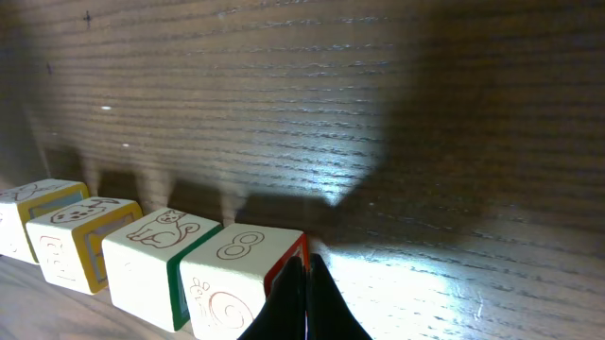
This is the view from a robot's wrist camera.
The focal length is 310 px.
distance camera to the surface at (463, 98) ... 0.08m.
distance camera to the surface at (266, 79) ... 0.10m.
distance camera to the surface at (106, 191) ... 0.15m.
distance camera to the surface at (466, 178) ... 0.08m.
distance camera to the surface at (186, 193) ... 0.13m.
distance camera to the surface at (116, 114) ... 0.13m.
